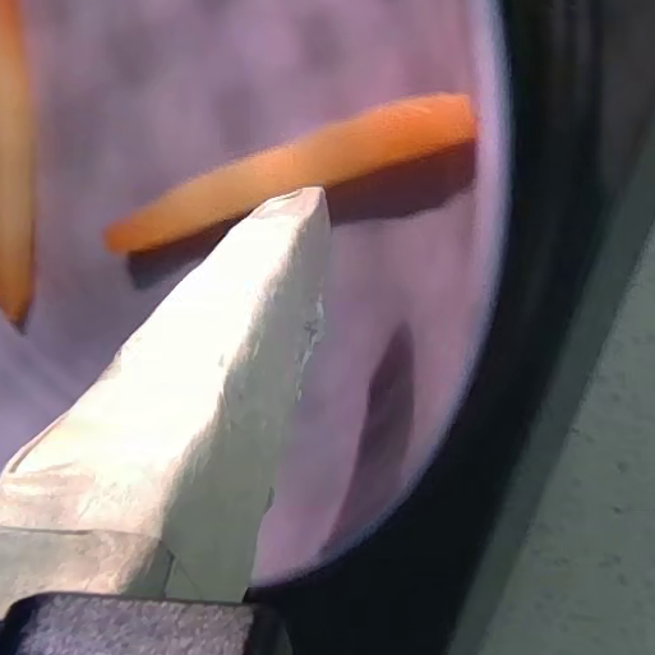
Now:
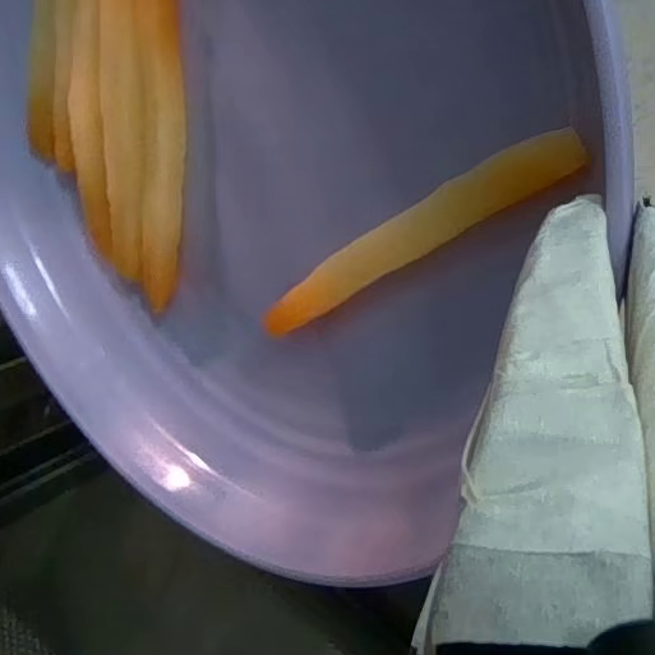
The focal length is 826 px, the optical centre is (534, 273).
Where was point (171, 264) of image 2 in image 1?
moved
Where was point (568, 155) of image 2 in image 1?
moved
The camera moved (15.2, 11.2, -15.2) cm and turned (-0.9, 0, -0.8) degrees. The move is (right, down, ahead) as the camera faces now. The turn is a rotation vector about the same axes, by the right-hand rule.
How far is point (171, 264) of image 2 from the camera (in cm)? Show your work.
Match in image 1: it moved, so can't triangulate
Depth ≈ 20.2 cm
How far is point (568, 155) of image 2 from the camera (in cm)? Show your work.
Match in image 1: it moved, so can't triangulate
Depth ≈ 14.6 cm
